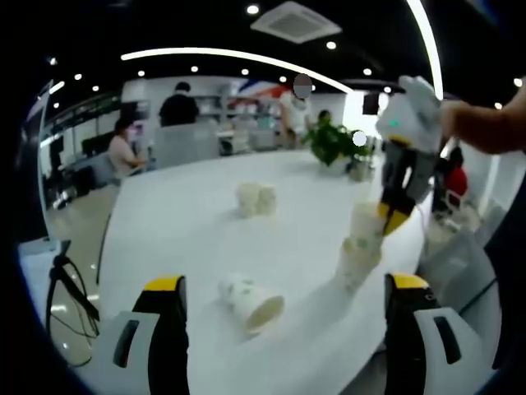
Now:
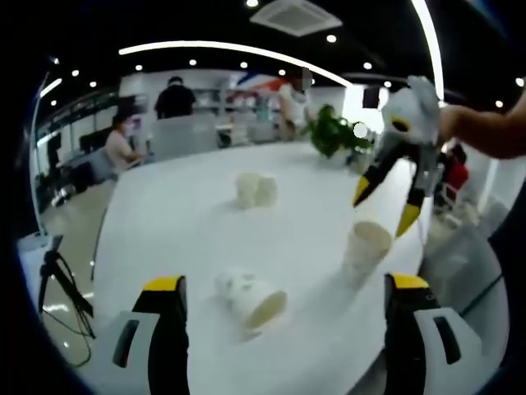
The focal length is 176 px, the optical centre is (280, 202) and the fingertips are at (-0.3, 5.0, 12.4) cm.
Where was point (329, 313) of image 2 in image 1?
[325, 318]
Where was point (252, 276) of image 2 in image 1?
[251, 282]
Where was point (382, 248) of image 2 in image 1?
[376, 255]
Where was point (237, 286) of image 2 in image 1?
[237, 290]
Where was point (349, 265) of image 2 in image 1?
[342, 274]
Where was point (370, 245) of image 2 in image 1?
[365, 252]
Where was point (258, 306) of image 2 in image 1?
[256, 309]
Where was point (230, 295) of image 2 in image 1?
[231, 299]
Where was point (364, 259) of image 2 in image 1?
[358, 267]
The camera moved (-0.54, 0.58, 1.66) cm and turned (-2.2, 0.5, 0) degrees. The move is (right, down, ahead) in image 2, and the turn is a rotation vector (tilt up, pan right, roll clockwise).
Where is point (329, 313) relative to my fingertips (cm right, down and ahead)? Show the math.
Match in image 1: (325, 318)
Lens distortion: too large to triangulate
Estimated depth ≈ 22.3 cm
Right of the camera ≈ 7.5 cm
Down from the camera ≈ 17.1 cm
Offset = (right, down, depth) - fingertips = (7.5, 17.1, 22.3) - (-0.3, 5.0, 12.4) = (7.8, 12.1, 9.9) cm
Would the fingertips close on that exact spot? no
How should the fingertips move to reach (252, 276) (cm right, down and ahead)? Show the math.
Match in image 1: (251, 282)
Lens distortion: small
With the camera's turn undone = (251, 282) rotated by (2.2, -0.5, 0) degrees = (250, 274)
Shift in x = 250 - 252 = -2 px, too small to triangulate
Estimated depth ≈ 22.5 cm
Right of the camera ≈ -3.9 cm
Down from the camera ≈ 10.2 cm
Offset = (right, down, depth) - fingertips = (-3.9, 10.2, 22.5) - (-0.3, 5.0, 12.4) = (-3.6, 5.2, 10.1) cm
Would the fingertips close on that exact spot? no
